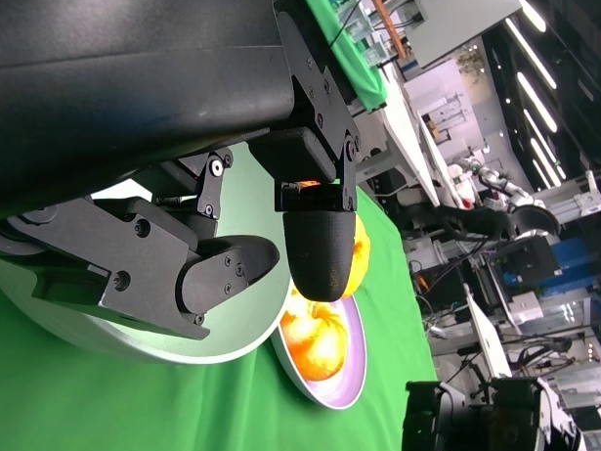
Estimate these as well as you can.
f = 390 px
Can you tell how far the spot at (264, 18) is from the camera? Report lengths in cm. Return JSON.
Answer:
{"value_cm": 8.1}
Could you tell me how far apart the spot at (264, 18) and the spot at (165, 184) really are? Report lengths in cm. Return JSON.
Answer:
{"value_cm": 6.4}
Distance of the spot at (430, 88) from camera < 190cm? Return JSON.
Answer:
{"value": false}
